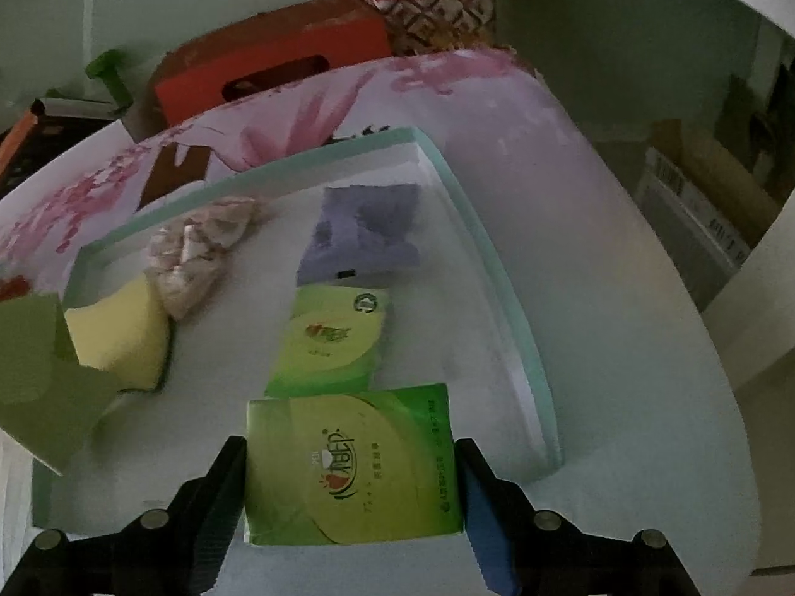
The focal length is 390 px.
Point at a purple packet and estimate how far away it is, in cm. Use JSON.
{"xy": [365, 234], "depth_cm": 18.8}
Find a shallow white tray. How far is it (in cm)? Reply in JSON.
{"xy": [523, 338], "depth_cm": 15.8}
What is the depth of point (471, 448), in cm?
10.7
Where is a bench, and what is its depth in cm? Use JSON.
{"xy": [624, 288], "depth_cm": 18.8}
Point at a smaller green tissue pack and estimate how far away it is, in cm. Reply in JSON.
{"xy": [330, 345], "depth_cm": 17.6}
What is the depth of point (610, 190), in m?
0.22
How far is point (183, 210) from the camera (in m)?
0.27
